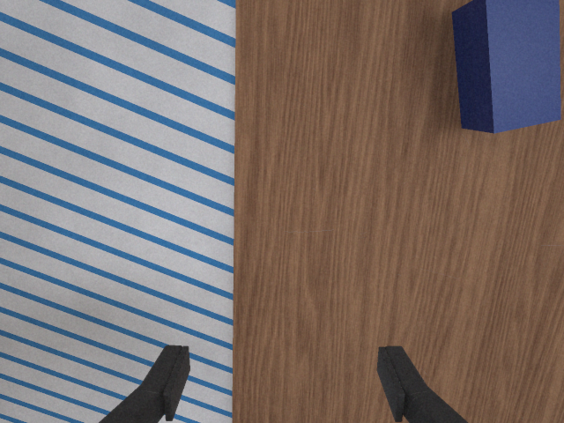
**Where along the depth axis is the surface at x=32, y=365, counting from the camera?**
28.4 cm.

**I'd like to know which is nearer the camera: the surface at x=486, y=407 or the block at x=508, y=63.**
The block at x=508, y=63.

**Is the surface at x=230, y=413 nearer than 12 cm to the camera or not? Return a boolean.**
False

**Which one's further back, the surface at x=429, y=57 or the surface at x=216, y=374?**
The surface at x=216, y=374.

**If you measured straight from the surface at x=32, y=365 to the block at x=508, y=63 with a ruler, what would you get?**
36.4 cm.

